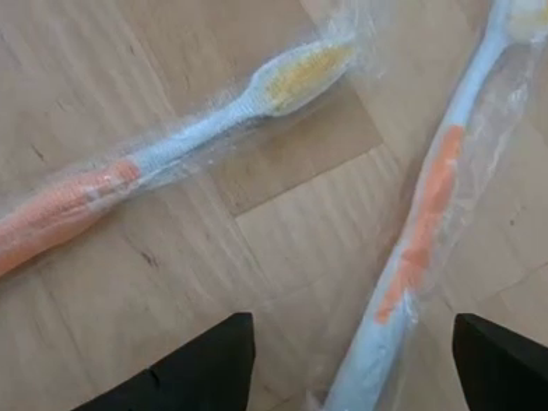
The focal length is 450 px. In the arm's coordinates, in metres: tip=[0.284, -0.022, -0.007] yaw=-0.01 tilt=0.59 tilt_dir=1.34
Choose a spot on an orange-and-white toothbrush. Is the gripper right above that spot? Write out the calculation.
Orange-and-white toothbrush: pixel (348, 407)
Spot straight below the gripper: (348, 330)
Offset right in the picture ~ 0.000 m
Offset up in the picture ~ -0.019 m
Picture right, in the arm's axes = (cos(yaw), sin(yaw)) = (cos(-0.01), sin(-0.01)) = (1.000, -0.010)
Picture up, in the arm's axes = (-sin(yaw), cos(yaw)) = (0.010, 1.000)
Move = offset right * picture right + offset up * picture up = 0.000 * (1.000, -0.010) + (-0.019) * (0.010, 1.000) = (0.000, -0.019) m
Goal = tip + move = (0.284, -0.022) + (0.000, -0.019) = (0.284, -0.041) m
Distance to move = sqrt(0.000**2 + (-0.019)**2) = 0.019 m
Lined up (within 0.02 m)? 0.019 < 0.02, so yes
